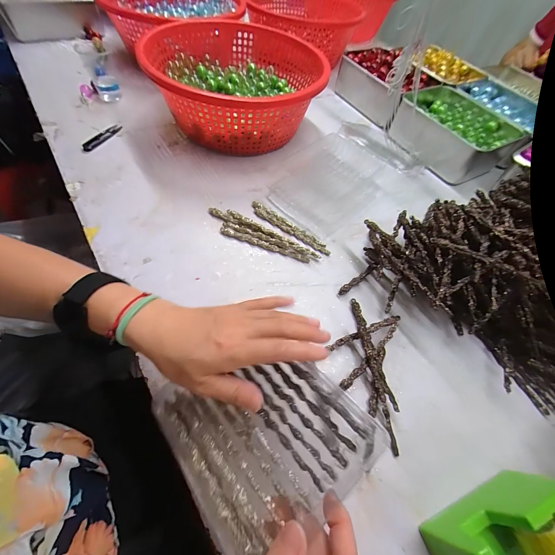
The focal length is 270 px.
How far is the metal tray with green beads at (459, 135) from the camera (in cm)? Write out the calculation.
Opposite edges: (402, 98), (502, 161)
Actual size ≈ 27.7 cm
Size in pixels = √((502 - 402)² + (161 - 98)²) = 118 px
Distance = focal length × actual size / size in pixels = 270 × 27.7 / 118 = 63.4 cm
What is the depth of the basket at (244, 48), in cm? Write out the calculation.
Opposite edges: (139, 65), (330, 65)
Actual size ≈ 41.4 cm
Size in pixels = 330 - 139 = 191 px
Distance = focal length × actual size / size in pixels = 270 × 41.4 / 191 = 58.5 cm
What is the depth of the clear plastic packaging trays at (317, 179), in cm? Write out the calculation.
Opposite edges: (354, 143), (299, 225)
Actual size ≈ 19.1 cm
Size in pixels = √((354 - 299)² + (225 - 143)²) = 99 px
Distance = focal length × actual size / size in pixels = 270 × 19.1 / 99 = 52.1 cm
